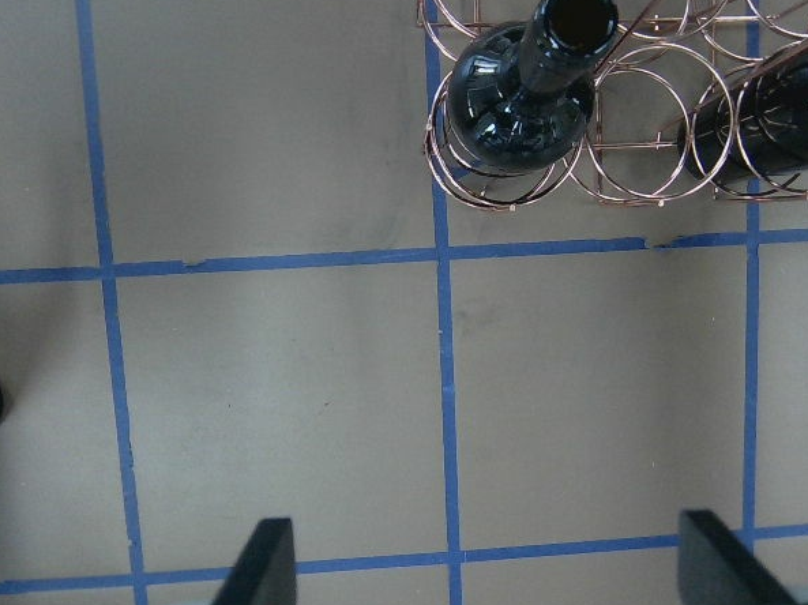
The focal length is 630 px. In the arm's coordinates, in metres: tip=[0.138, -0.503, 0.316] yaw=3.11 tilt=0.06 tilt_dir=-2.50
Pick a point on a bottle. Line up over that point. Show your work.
Bottle: pixel (521, 94)
Spot straight below the gripper: (434, 348)
Offset right in the image ≈ 0.032 m
Offset up in the image ≈ 0.138 m
Image right, in the arm's axes = (cos(yaw), sin(yaw)) = (cos(3.11), sin(3.11)) = (-1.000, 0.032)
Image up, in the arm's axes = (-sin(yaw), cos(yaw)) = (-0.032, -1.000)
Move = offset right · image right + offset up · image up = 0.032 · (-1.000, 0.032) + 0.138 · (-0.032, -1.000) = (-0.036, -0.137) m
New position = tip + move = (0.138, -0.503) + (-0.036, -0.137) = (0.102, -0.640) m
Length of the move = √((-0.036)² + (-0.137)²) = 0.142 m
Lined up already (within 0.02 m)? 0.142 ≥ 0.02, so no
